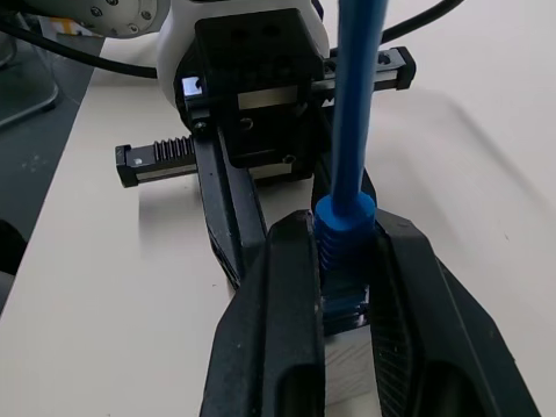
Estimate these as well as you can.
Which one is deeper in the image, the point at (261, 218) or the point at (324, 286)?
point at (261, 218)

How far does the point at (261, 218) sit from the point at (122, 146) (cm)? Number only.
7.4

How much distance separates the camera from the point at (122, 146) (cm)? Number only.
17.4

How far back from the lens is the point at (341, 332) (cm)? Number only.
9.7

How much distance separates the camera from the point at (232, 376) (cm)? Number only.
6.2

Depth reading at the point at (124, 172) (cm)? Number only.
17.0

